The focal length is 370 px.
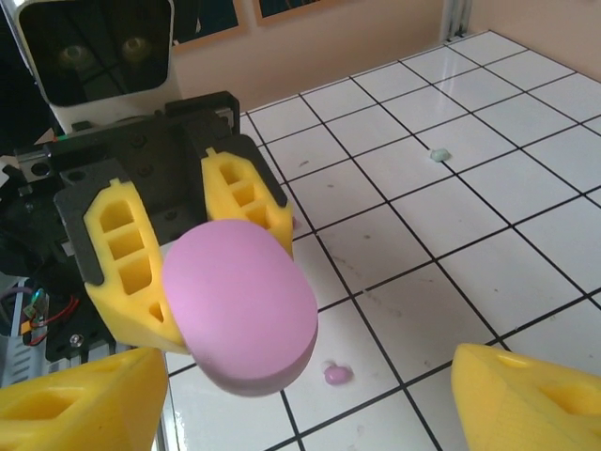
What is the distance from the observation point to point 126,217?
13.5cm

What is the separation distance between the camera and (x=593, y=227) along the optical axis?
39.8 cm

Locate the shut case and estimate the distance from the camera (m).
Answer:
(239, 314), 0.104 m

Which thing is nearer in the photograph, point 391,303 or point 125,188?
point 125,188

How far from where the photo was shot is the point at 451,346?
339mm

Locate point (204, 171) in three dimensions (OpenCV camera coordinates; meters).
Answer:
(-0.040, -0.024, 0.153)

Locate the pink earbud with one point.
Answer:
(337, 374)

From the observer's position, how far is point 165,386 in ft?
0.310

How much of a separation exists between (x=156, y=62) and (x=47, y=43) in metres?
0.036

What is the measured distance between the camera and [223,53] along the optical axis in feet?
2.089

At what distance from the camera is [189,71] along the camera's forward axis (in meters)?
0.634

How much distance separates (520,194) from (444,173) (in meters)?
0.092

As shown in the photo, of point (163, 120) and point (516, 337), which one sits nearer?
point (163, 120)

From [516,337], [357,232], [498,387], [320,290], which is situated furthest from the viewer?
[357,232]

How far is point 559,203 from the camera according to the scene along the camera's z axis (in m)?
0.425

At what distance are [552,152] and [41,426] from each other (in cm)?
57.4

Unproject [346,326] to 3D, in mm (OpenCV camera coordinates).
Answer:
(45, 96, 367)

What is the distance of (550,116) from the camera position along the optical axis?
0.523 metres

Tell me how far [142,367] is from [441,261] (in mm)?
369
